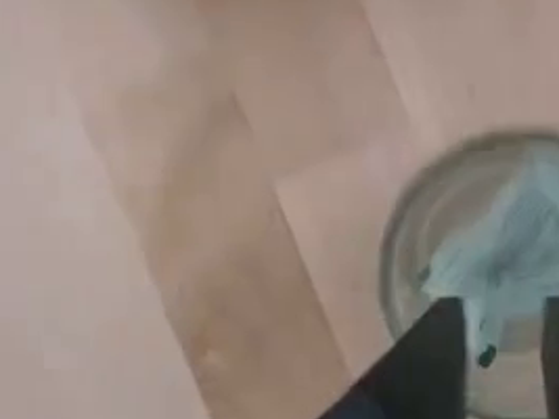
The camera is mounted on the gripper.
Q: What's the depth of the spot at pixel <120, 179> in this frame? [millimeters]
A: ~228 millimeters
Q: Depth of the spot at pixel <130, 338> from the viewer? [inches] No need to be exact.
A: ~9 inches
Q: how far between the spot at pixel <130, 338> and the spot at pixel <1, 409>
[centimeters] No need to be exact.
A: ~5 centimeters
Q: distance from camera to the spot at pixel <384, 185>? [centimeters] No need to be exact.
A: ~20 centimeters
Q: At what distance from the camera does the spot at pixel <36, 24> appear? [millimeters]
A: ~234 millimeters
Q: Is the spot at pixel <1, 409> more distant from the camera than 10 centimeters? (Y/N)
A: Y
